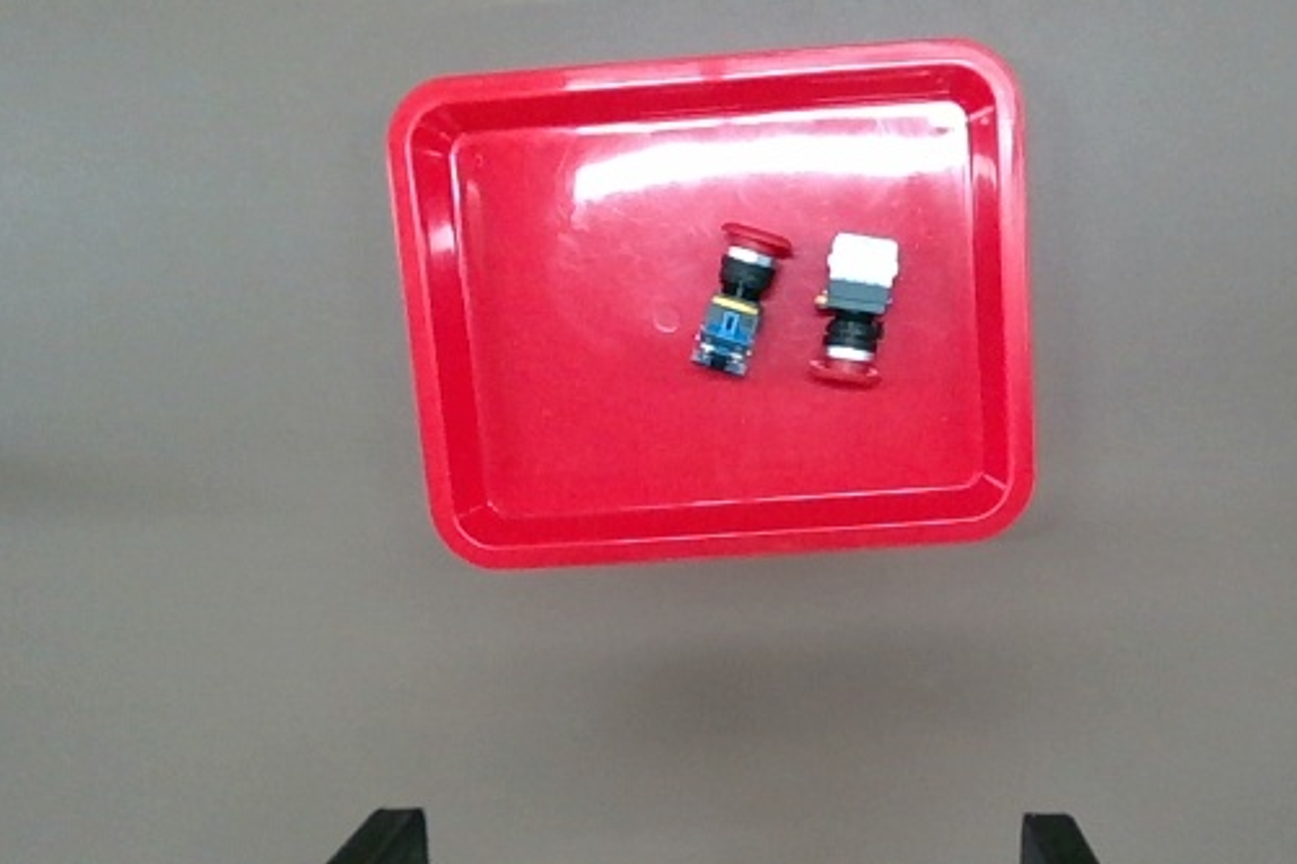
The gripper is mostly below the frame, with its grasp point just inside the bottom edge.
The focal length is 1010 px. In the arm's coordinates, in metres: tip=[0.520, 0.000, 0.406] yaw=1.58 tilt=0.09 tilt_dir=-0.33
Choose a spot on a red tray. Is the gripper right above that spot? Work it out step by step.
Red tray: at (460, 470)
Spot straight below the gripper: (796, 436)
Offset right in the picture ≈ -0.186 m
Offset up in the picture ≈ -0.014 m
Picture right, in the arm's axes = (cos(yaw), sin(yaw)) = (cos(1.58), sin(1.58)) = (-0.009, 1.000)
Picture up, in the arm's axes = (-sin(yaw), cos(yaw)) = (-1.000, -0.009)
Move = offset right × picture right + offset up × picture up = -0.186 × (-0.009, 1.000) + (-0.014) × (-1.000, -0.009) = (0.016, -0.186) m
Target = tip + move = (0.520, 0.000) + (0.016, -0.186) = (0.536, -0.186) m
Distance to move = √(0.016² + (-0.186)²) = 0.187 m
Lined up (within 0.02 m)? 0.187 ≥ 0.02, so no
